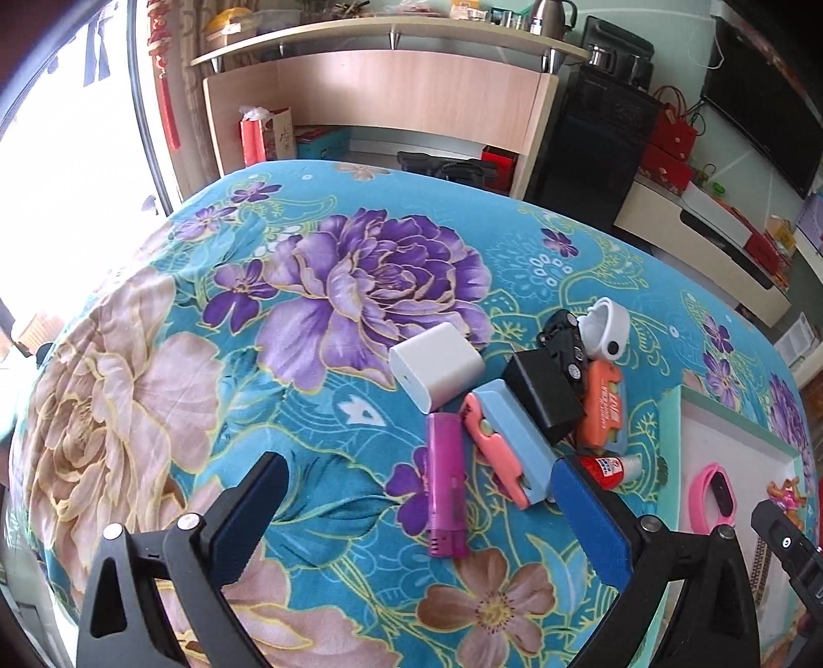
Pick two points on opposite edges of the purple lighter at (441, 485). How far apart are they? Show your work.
Physical span ≈ 2.1 cm
Edges: (426, 486), (466, 485)
Apparent span = sqrt((466 - 426)^2 + (486 - 485)^2) = 40 px
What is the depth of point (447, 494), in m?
0.151
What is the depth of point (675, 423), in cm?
16.7
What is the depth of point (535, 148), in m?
0.698
